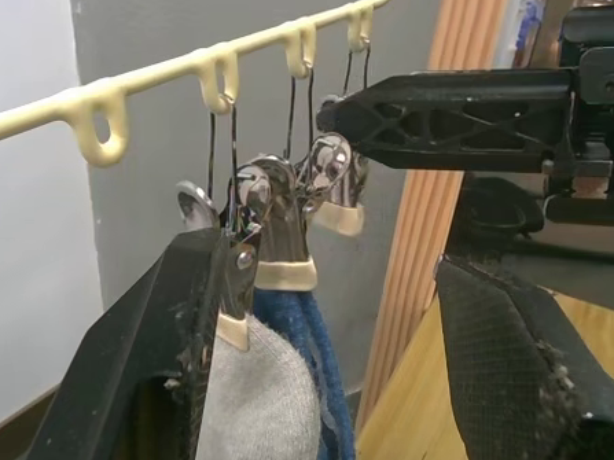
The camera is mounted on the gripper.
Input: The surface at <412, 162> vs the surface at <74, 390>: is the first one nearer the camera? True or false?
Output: False
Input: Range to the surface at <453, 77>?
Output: Maybe 14.7 centimeters.
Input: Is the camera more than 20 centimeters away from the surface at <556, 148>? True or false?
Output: False
